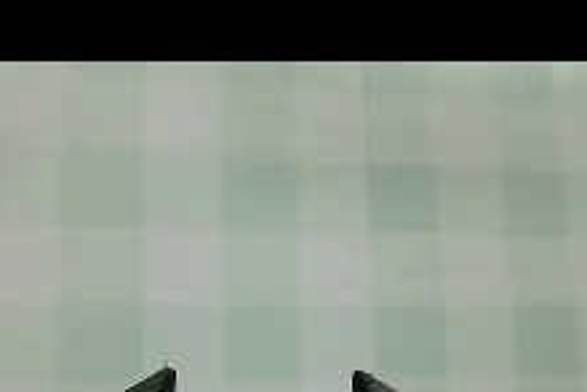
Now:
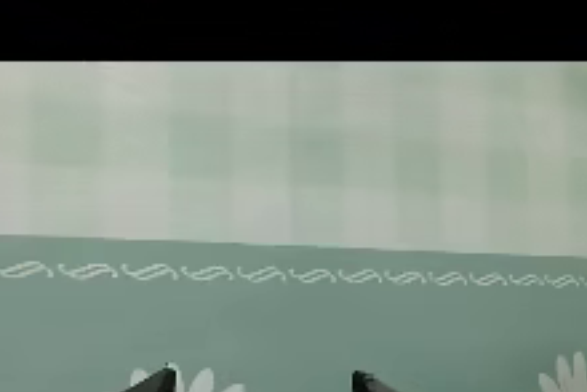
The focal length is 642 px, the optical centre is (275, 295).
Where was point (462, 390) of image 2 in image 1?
out of view
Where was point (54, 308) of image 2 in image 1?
out of view
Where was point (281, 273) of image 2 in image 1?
out of view
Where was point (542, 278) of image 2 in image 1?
out of view
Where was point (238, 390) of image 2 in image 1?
out of view
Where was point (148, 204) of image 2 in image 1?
out of view
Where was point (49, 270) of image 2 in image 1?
out of view
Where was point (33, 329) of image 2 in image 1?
out of view
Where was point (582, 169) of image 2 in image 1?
out of view
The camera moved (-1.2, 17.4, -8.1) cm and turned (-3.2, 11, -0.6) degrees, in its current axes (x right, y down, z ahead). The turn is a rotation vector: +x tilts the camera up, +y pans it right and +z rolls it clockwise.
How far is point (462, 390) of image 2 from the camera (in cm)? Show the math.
In image 1: out of view, so can't triangulate
Depth: about 44.2 cm
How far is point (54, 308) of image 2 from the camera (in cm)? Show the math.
In image 1: out of view, so can't triangulate
Depth: about 34.8 cm
